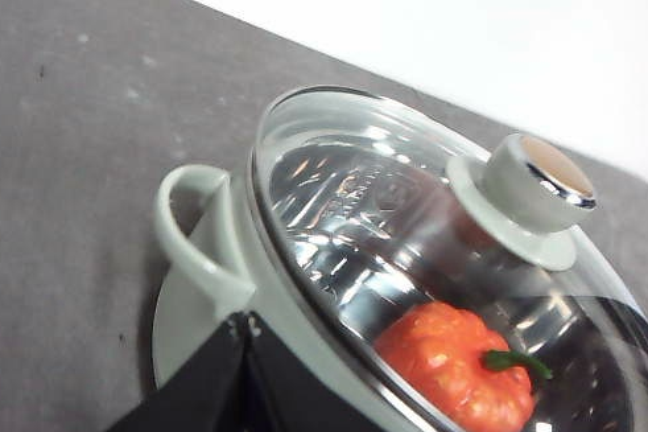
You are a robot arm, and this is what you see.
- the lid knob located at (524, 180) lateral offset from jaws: Right 11.7 cm.
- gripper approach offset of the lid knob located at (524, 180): 12.4 cm.
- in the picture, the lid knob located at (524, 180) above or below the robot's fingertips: Above.
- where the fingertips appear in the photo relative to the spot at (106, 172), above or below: Below.
